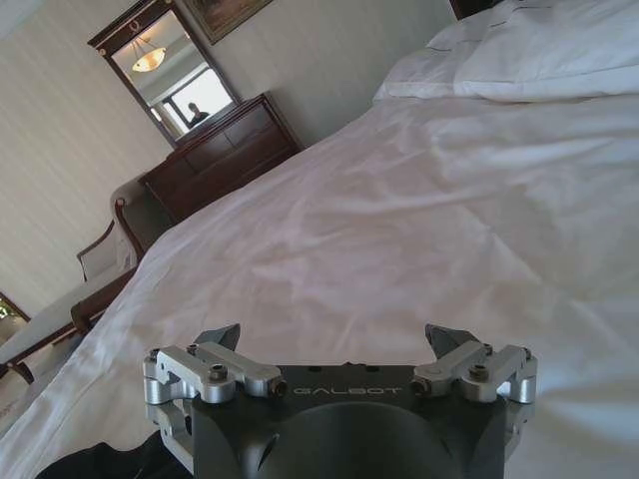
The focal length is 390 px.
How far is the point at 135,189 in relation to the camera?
9.581 ft

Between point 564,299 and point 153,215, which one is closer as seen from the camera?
point 564,299

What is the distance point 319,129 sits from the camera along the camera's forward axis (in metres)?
3.346

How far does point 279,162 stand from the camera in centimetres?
297.4

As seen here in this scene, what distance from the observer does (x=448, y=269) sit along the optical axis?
0.405 metres

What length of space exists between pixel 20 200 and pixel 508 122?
13.669 feet

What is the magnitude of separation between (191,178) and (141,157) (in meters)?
0.733

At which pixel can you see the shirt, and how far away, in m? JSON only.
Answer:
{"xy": [99, 460], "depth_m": 0.441}

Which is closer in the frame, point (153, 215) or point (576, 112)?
point (576, 112)

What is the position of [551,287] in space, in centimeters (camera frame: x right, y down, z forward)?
(18.9, 3.5, 30.9)

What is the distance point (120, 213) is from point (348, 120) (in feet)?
6.393

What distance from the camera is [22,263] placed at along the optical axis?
3748mm

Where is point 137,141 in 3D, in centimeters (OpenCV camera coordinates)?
(-152.0, -88.0, 333.8)

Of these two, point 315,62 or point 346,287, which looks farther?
point 315,62

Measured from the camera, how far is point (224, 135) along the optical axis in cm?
288.7

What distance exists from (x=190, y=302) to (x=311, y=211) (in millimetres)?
284

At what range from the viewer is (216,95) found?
10.456 feet

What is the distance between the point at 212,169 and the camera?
2.979m
